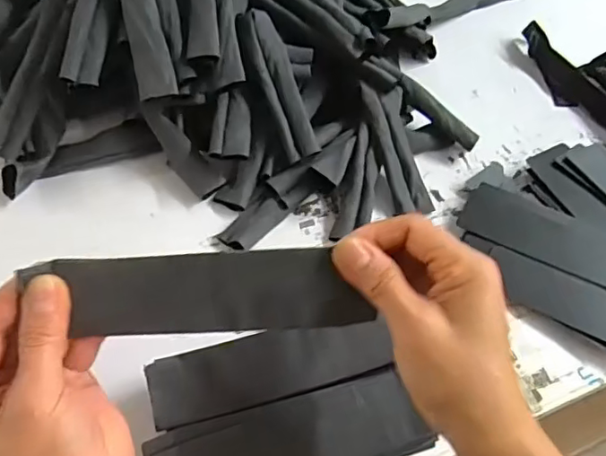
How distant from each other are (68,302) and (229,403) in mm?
137

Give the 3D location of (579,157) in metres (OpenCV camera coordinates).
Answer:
(0.282, -0.072, 0.566)

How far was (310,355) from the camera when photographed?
39.4 centimetres

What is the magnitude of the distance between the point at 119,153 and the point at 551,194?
44.4cm

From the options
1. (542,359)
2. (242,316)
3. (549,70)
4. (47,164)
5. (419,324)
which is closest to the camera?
(419,324)

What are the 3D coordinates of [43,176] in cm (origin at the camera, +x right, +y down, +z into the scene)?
(-26.3, -5.3, 58.0)

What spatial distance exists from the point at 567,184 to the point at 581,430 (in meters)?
0.778

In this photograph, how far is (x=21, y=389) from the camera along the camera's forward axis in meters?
0.276

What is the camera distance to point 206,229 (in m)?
0.546

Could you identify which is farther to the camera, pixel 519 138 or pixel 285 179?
pixel 519 138

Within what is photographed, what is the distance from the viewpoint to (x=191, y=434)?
1.243 ft

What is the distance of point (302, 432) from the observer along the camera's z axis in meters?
0.389

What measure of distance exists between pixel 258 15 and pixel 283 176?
0.172m

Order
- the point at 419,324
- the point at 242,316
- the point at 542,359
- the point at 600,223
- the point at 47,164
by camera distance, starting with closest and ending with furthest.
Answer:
the point at 419,324, the point at 242,316, the point at 542,359, the point at 600,223, the point at 47,164

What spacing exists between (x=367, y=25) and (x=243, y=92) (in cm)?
14.7

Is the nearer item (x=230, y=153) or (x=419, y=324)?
(x=419, y=324)

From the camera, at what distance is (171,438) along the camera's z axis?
0.376 meters

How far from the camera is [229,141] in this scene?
54.2 cm

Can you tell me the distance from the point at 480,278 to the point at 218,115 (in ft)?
1.148

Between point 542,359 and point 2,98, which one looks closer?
point 542,359

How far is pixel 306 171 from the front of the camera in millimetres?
546

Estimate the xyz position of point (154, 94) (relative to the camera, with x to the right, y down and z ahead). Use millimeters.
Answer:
(-137, -123, 519)

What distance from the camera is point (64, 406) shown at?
0.909ft
